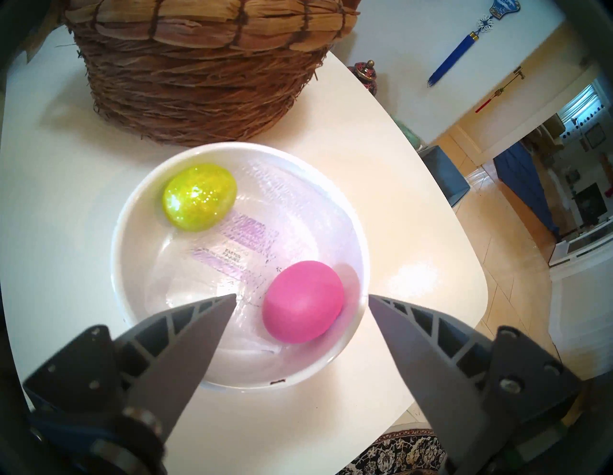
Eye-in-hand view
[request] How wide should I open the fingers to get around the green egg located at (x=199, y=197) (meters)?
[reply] around 0.042 m
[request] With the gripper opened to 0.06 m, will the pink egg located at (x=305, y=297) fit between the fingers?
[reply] yes
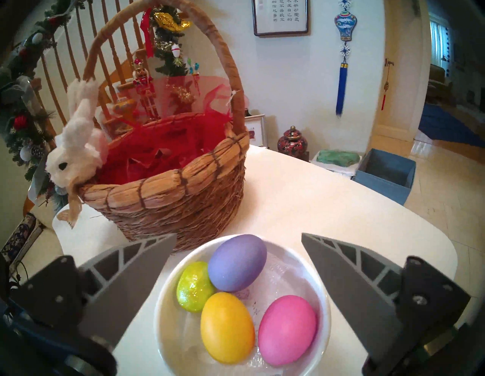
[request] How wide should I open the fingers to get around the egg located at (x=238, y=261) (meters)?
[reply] around 0.053 m
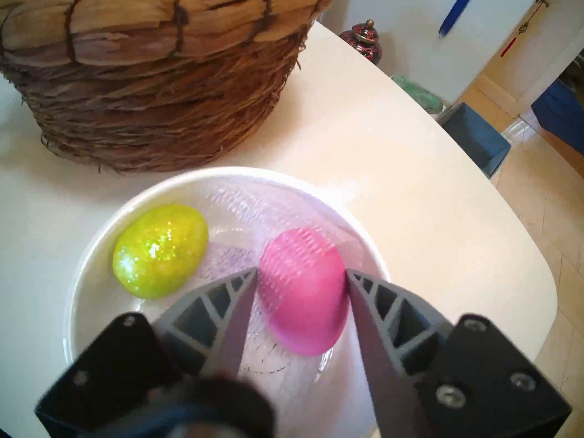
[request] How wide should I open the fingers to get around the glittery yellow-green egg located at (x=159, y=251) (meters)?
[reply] around 0.044 m
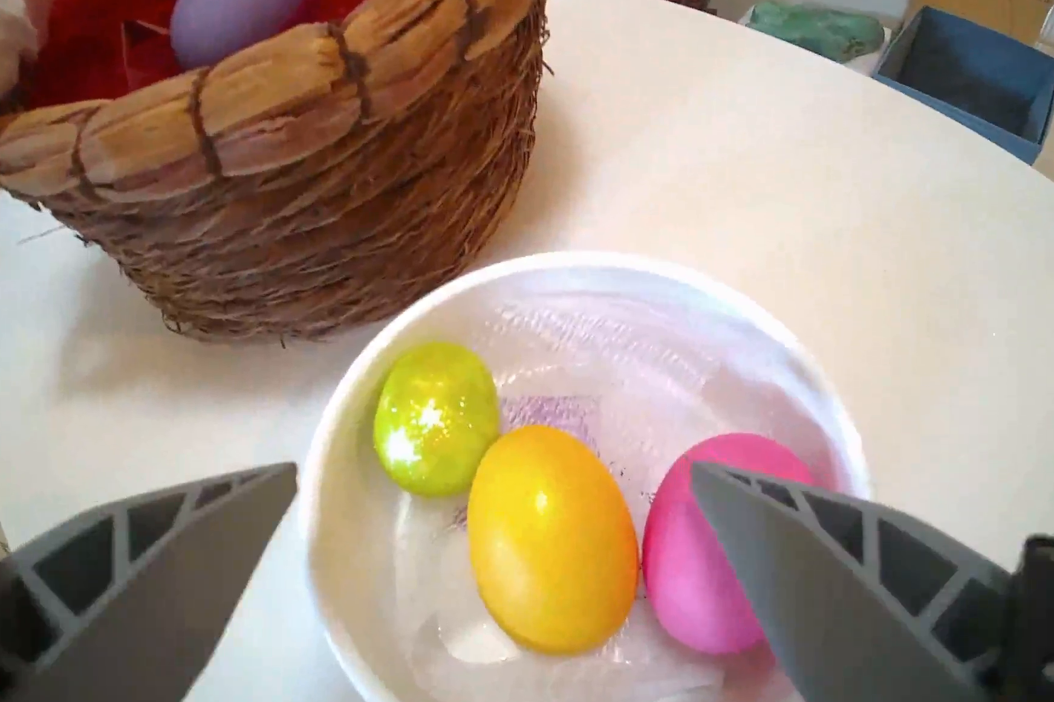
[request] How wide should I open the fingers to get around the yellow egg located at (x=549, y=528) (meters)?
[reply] around 0.038 m
